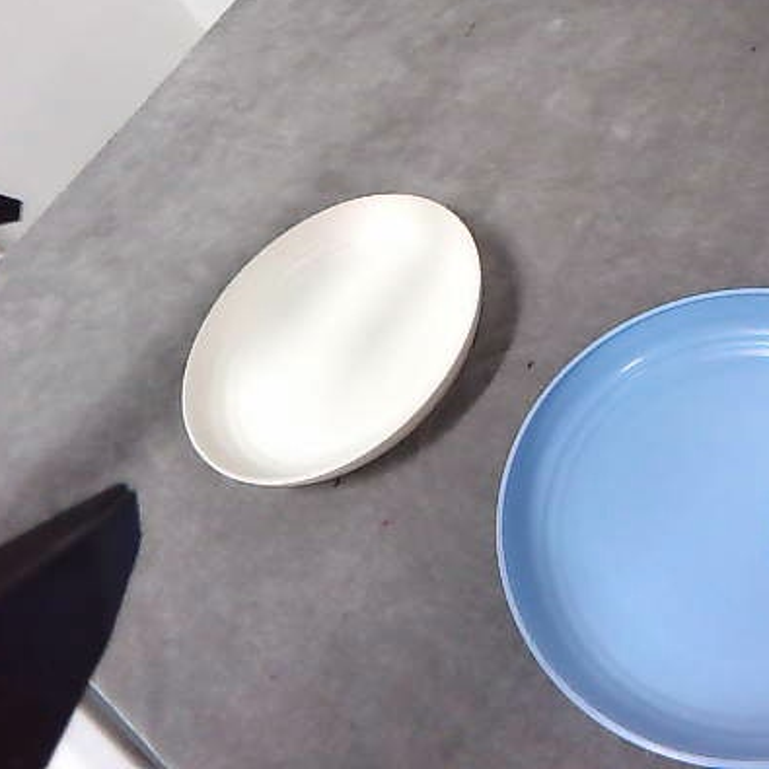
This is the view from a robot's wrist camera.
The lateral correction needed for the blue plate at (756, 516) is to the right.
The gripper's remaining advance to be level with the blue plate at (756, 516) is 20.1 cm.
